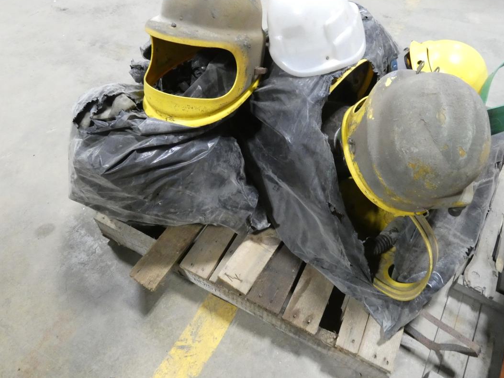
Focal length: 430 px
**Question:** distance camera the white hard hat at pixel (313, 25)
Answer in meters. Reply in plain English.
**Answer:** From where the picture was taken, the white hard hat at pixel (313, 25) is about 1.012 meters away.

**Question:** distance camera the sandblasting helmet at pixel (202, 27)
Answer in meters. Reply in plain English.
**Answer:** From where the picture was taken, the sandblasting helmet at pixel (202, 27) is about 0.988 meters away.

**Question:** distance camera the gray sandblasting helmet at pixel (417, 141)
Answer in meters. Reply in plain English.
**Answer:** From where the picture was taken, the gray sandblasting helmet at pixel (417, 141) is about 0.763 meters away.

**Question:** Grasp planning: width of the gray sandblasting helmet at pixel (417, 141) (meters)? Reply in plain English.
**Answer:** From the image, the width of the gray sandblasting helmet at pixel (417, 141) is estimated at 0.269 meters.

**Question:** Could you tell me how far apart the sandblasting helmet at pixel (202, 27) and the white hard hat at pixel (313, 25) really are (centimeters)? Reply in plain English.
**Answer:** The distance separating the sandblasting helmet at pixel (202, 27) and the white hard hat at pixel (313, 25) is roughly 25.6 centimeters.

